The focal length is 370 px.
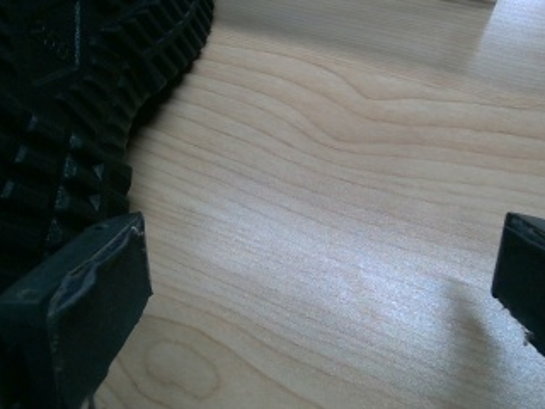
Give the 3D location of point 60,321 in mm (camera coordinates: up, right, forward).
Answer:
(-18, -32, 57)

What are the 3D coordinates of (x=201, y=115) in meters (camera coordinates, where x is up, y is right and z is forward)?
(0.039, -0.030, 0.161)

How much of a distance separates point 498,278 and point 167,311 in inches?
3.78

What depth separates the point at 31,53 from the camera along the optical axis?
0.340ft

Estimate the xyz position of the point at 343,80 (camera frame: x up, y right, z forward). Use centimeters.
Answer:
(5.4, 3.1, 15.9)

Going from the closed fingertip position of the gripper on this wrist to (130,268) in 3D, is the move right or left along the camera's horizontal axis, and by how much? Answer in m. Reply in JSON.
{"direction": "left", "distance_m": 0.044}

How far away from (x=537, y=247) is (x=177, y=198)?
0.114 meters

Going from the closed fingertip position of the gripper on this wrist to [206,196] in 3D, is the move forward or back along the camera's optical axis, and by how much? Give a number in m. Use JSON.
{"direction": "forward", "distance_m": 0.028}

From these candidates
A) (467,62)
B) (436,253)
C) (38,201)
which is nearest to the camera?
(38,201)

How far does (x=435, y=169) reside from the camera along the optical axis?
13.1 centimetres

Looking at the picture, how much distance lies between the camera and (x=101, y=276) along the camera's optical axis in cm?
7.0

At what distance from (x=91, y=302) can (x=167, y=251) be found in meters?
0.066

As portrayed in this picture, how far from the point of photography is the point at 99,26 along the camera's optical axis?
12.8 centimetres

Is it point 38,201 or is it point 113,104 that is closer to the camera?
point 38,201

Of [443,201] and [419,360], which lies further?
[443,201]

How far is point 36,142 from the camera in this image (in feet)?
0.324

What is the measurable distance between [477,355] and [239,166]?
0.330ft

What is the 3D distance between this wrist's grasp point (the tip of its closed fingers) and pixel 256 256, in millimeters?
25

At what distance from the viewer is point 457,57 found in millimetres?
157

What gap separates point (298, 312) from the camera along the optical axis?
11.4cm

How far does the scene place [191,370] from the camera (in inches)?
4.35

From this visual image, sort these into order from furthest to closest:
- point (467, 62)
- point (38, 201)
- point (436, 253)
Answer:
point (467, 62), point (436, 253), point (38, 201)

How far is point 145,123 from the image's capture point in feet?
0.536

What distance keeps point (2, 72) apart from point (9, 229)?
1.58 inches

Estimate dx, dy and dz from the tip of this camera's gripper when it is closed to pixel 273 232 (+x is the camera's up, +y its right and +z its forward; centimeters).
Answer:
(-0.3, -1.3, 1.7)

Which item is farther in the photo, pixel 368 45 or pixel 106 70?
pixel 368 45
